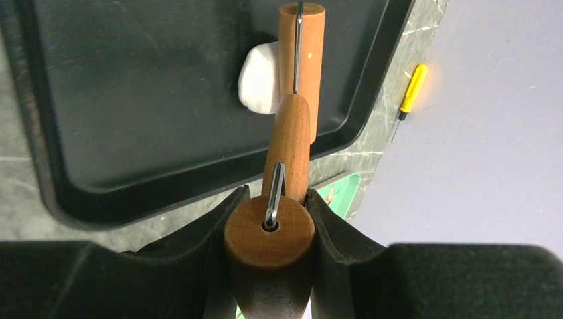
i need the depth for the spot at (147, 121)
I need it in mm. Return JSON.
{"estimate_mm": 191}

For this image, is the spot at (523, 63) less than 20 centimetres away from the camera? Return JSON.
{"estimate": false}

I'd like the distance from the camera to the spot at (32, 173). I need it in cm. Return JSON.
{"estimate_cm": 15.8}

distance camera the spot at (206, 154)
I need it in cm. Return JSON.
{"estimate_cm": 24.4}

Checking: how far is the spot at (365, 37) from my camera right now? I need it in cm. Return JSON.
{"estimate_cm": 32.6}

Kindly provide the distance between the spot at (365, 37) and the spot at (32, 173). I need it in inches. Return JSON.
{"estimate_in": 12.6}

